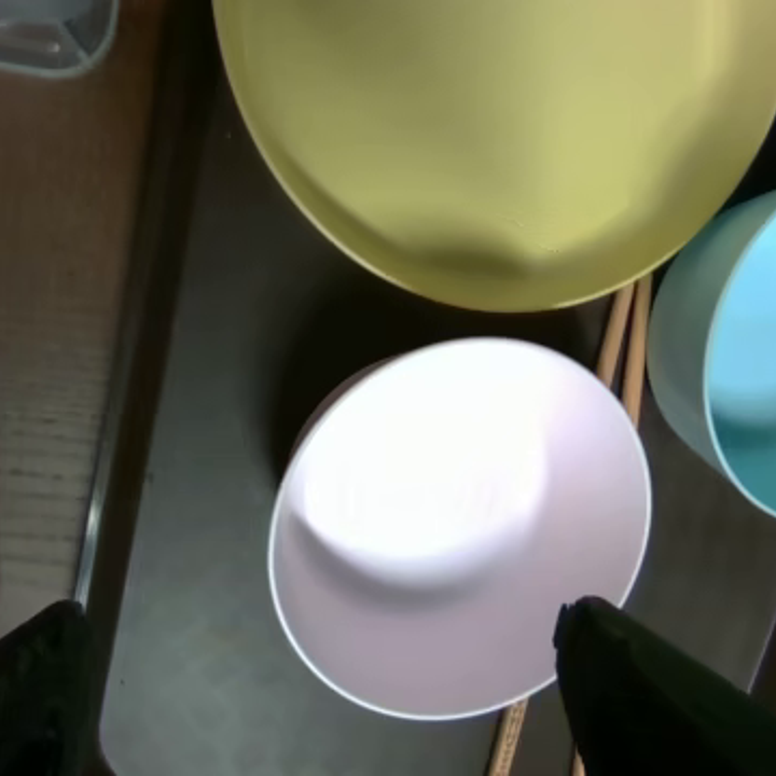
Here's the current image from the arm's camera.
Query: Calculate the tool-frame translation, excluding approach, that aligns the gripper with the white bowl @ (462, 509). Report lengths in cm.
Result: The sideways and vertical offset from the gripper's axis to the white bowl @ (462, 509) is 5 cm to the right and 8 cm down.
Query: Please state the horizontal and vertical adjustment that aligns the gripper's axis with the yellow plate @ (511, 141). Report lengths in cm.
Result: Move the gripper 6 cm to the right and 4 cm up.
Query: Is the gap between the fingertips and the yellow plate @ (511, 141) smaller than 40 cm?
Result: Yep.
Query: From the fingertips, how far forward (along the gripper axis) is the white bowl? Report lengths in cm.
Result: About 14 cm.
